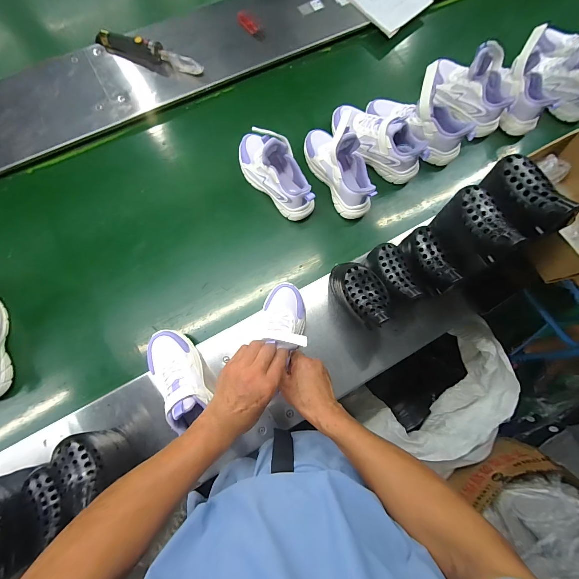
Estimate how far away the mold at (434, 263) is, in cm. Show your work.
Edge pixels: (411, 232), (449, 289)
Physical size across the line of sight ≈ 13.3 cm
Size in the image = √((449 − 411)² + (289 − 232)²) = 69 px
Focal length ≈ 280 px
Depth = focal length × physical size ÷ size in the image = 280 × 13.3 ÷ 69 = 54.0 cm
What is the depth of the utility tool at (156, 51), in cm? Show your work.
Edge pixels: (100, 31), (201, 76)
Physical size across the line of sight ≈ 27.4 cm
Size in the image = √((201 − 100)² + (76 − 31)²) = 111 px
Depth = focal length × physical size ÷ size in the image = 280 × 27.4 ÷ 111 = 69.1 cm
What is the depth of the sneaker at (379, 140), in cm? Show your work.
Edge pixels: (340, 106), (416, 175)
Physical size across the line of sight ≈ 24.2 cm
Size in the image = √((416 − 340)² + (175 − 106)²) = 103 px
Depth = focal length × physical size ÷ size in the image = 280 × 24.2 ÷ 103 = 65.8 cm
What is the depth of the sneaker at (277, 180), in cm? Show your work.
Edge pixels: (252, 127), (299, 221)
Physical size across the line of sight ≈ 23.7 cm
Size in the image = √((299 − 252)² + (221 − 127)²) = 105 px
Depth = focal length × physical size ÷ size in the image = 280 × 23.7 ÷ 105 = 63.2 cm
